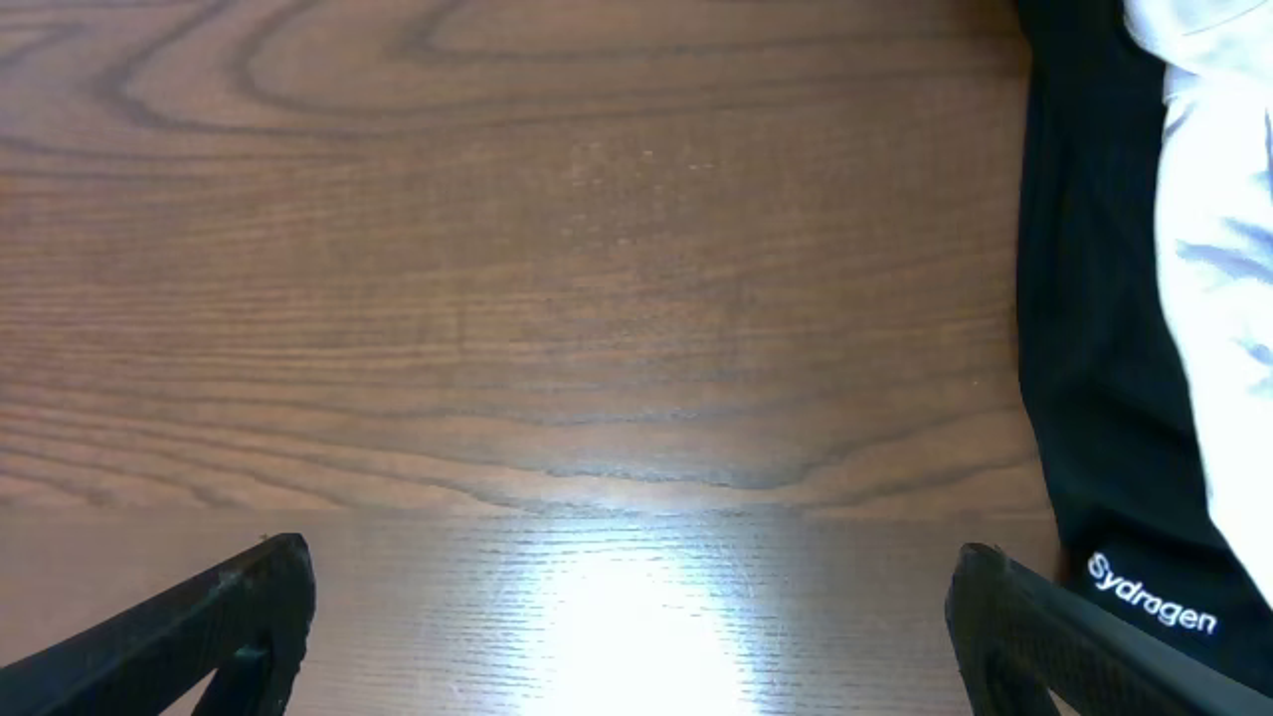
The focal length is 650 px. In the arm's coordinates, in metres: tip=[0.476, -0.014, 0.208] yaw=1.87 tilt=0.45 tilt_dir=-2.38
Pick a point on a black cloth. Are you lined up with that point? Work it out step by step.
Black cloth: pixel (1102, 376)
Spot straight below the gripper: (729, 416)
Offset right in the image ≈ 0.148 m
Offset up in the image ≈ 0.022 m
Image right, in the arm's axes = (cos(yaw), sin(yaw)) = (cos(1.87), sin(1.87)) = (-0.295, 0.956)
Image up, in the arm's axes = (-sin(yaw), cos(yaw)) = (-0.956, -0.295)
Move = offset right × image right + offset up × image up = 0.148 × (-0.295, 0.956) + 0.022 × (-0.956, -0.295) = (-0.065, 0.135) m
New position = tip + move = (0.476, -0.014) + (-0.065, 0.135) = (0.411, 0.121) m
Length of the move = √((-0.065)² + 0.135²) = 0.150 m
Lined up (within 0.02 m)? 0.150 ≥ 0.02, so no
